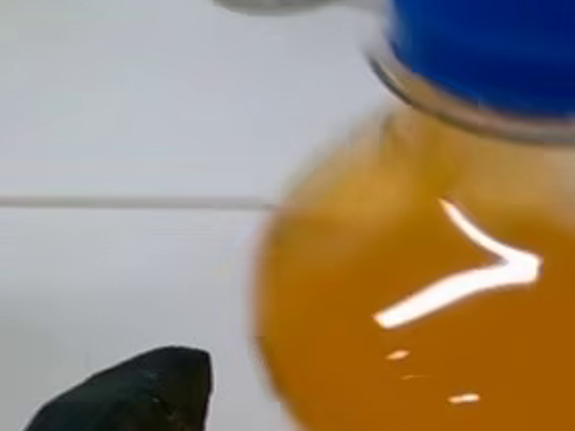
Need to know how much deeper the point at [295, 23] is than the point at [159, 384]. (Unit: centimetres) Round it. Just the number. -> 36
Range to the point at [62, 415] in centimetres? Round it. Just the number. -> 8
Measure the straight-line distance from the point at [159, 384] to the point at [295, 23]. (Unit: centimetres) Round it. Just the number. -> 38
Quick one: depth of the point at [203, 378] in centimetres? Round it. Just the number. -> 10
